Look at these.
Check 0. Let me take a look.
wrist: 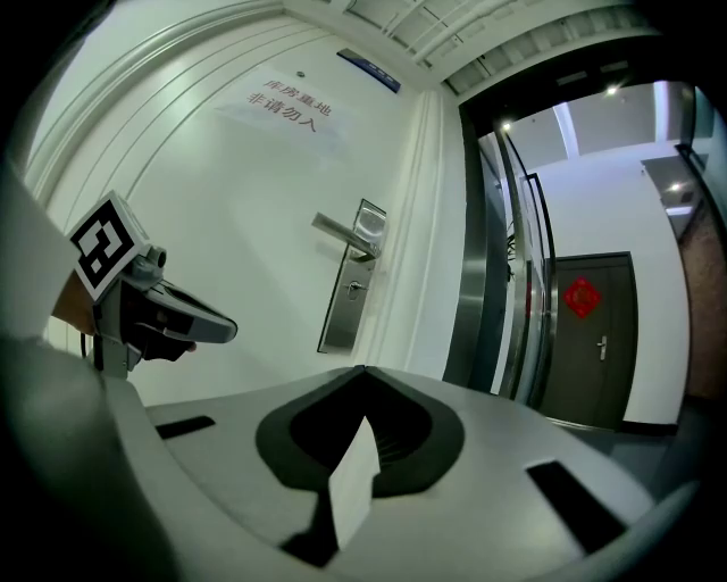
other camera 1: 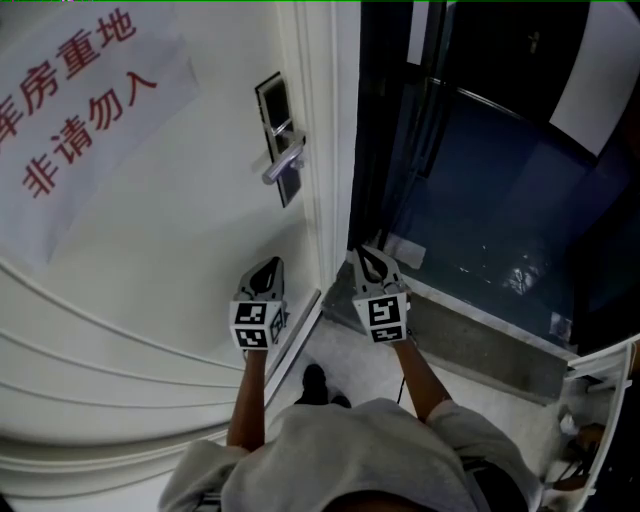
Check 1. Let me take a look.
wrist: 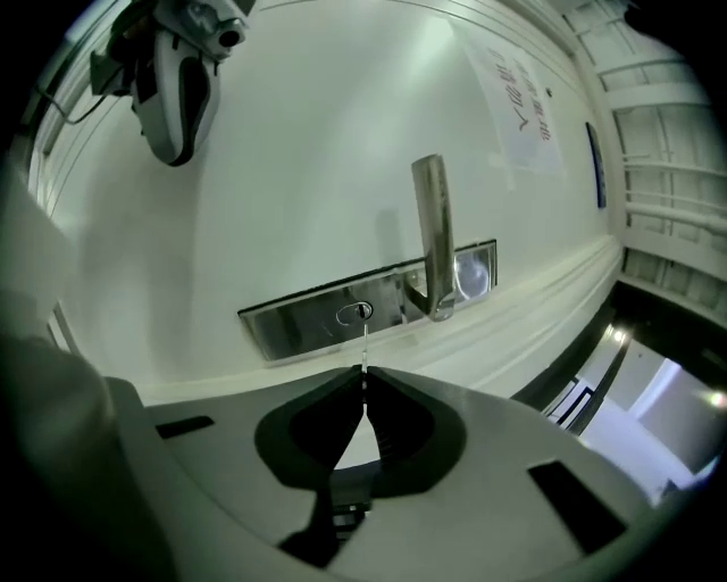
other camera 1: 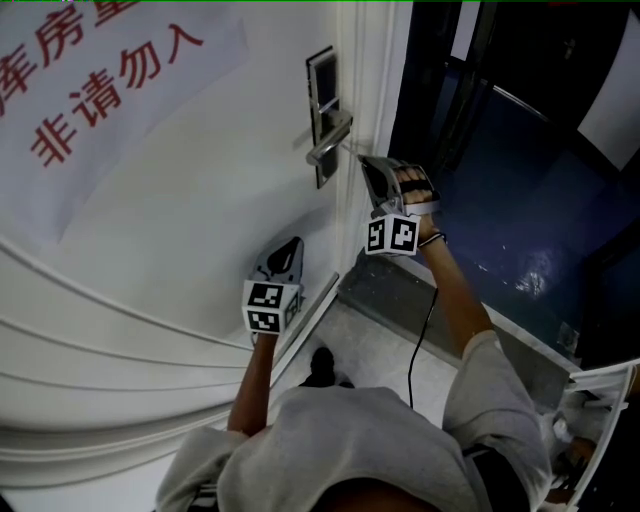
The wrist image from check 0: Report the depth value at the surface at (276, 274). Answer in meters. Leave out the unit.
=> 0.270
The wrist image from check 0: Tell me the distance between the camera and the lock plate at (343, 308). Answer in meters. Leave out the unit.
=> 0.318
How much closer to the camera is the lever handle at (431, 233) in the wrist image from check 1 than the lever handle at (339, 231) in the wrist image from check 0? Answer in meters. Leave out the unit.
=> 0.136
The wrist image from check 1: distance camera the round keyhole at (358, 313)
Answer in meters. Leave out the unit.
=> 0.182
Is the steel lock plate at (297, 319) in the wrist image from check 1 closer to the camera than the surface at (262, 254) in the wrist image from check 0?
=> Yes.
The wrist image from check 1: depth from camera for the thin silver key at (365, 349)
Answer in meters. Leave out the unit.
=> 0.187
